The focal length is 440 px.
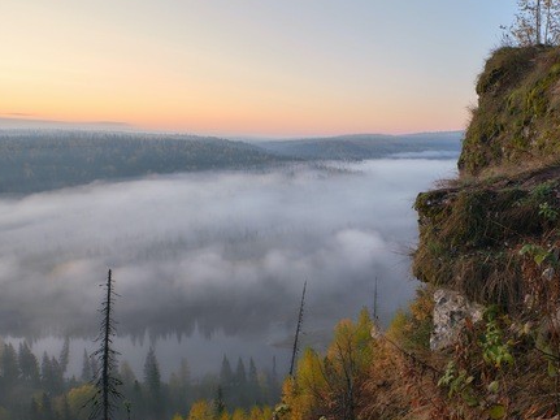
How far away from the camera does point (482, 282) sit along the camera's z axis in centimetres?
604

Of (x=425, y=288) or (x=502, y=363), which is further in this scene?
(x=425, y=288)

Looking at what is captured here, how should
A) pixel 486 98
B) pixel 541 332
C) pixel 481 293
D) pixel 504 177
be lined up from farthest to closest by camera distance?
pixel 486 98 > pixel 504 177 > pixel 481 293 > pixel 541 332

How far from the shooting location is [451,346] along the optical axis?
617 cm

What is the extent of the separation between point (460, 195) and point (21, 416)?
8972 cm

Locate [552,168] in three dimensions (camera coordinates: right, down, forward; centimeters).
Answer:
(552, -84, 822)

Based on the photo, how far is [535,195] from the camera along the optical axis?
648 centimetres

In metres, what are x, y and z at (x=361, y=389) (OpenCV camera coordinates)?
(2.39, 5.09, 12.28)

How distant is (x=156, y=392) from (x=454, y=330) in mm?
73045

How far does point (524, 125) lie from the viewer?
12.5 meters

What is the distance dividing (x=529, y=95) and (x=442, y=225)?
313 inches

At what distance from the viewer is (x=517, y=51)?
625 inches

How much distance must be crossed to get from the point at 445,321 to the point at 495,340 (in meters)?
3.32

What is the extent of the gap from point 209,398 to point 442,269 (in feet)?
260

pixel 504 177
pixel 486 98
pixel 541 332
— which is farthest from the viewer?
pixel 486 98

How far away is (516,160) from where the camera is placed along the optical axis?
12197 mm

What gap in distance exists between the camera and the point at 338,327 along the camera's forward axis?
135 feet

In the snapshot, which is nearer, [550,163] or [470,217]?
[470,217]

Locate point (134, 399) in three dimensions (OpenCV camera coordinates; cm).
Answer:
(-2074, 2805, 6894)

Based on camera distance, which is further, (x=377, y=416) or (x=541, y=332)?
(x=377, y=416)

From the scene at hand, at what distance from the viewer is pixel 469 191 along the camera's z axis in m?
7.36

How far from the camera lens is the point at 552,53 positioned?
44.3 ft

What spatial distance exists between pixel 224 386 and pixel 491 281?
80.8m
